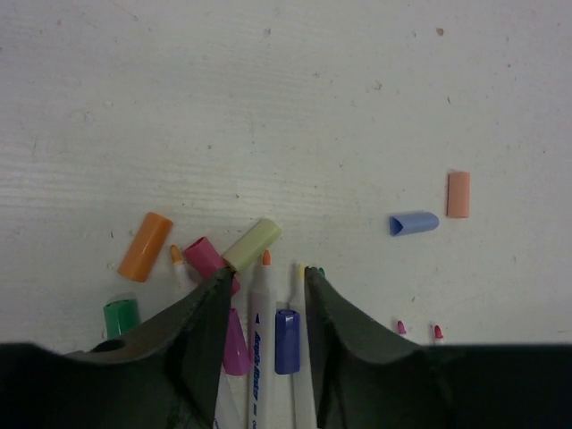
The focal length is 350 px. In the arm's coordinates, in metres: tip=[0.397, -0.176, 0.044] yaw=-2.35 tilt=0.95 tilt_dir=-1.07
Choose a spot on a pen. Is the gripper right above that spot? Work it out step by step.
Pen: pixel (263, 294)
Going straight down, the gripper lands at: (251, 268)
Offset right in the image ≈ 0.005 m
Offset up in the image ≈ -0.013 m
Image right, in the arm's axes = (cos(yaw), sin(yaw)) = (cos(-2.35), sin(-2.35)) = (-0.703, -0.711)
Image up, in the arm's axes = (-sin(yaw), cos(yaw)) = (0.711, -0.703)
Move = offset right × image right + offset up × image up = 0.005 × (-0.703, -0.711) + (-0.013) × (0.711, -0.703) = (-0.013, 0.006) m
Target = tip + move = (0.397, -0.176) + (-0.013, 0.006) = (0.384, -0.170) m
Length of the move = √((-0.013)² + 0.006²) = 0.014 m
Lined up (within 0.02 m)? 0.014 < 0.02, so yes
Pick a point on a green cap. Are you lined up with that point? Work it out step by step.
Green cap: pixel (256, 240)
Going straight down, the gripper lands at: (251, 268)
Offset right in the image ≈ 0.001 m
Offset up in the image ≈ 0.013 m
Image right, in the arm's axes = (cos(yaw), sin(yaw)) = (cos(-2.35), sin(-2.35)) = (-0.703, -0.711)
Image up, in the arm's axes = (-sin(yaw), cos(yaw)) = (0.711, -0.703)
Move = offset right × image right + offset up × image up = 0.001 × (-0.703, -0.711) + 0.013 × (0.711, -0.703) = (0.009, -0.010) m
Target = tip + move = (0.397, -0.176) + (0.009, -0.010) = (0.406, -0.186) m
Length of the move = √(0.009² + (-0.010)²) = 0.013 m
Lined up (within 0.02 m)? 0.013 < 0.02, so yes
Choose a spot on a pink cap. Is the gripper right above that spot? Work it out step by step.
Pink cap: pixel (201, 255)
Going straight down, the gripper lands at: (251, 268)
Offset right in the image ≈ -0.027 m
Offset up in the image ≈ 0.007 m
Image right, in the arm's axes = (cos(yaw), sin(yaw)) = (cos(-2.35), sin(-2.35)) = (-0.703, -0.711)
Image up, in the arm's axes = (-sin(yaw), cos(yaw)) = (0.711, -0.703)
Move = offset right × image right + offset up × image up = -0.027 × (-0.703, -0.711) + 0.007 × (0.711, -0.703) = (0.024, 0.014) m
Target = tip + move = (0.397, -0.176) + (0.024, 0.014) = (0.421, -0.162) m
Length of the move = √(0.024² + 0.014²) = 0.028 m
Lined up (within 0.02 m)? 0.028 ≥ 0.02, so no
